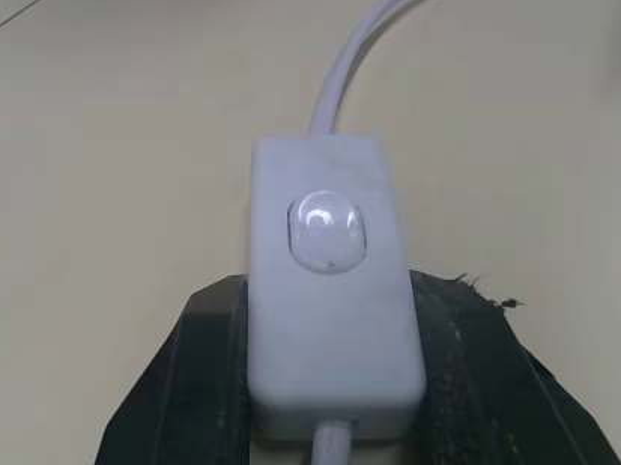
In reality, the small white oblong inline switch at (327, 227) is 12 millimetres wide.
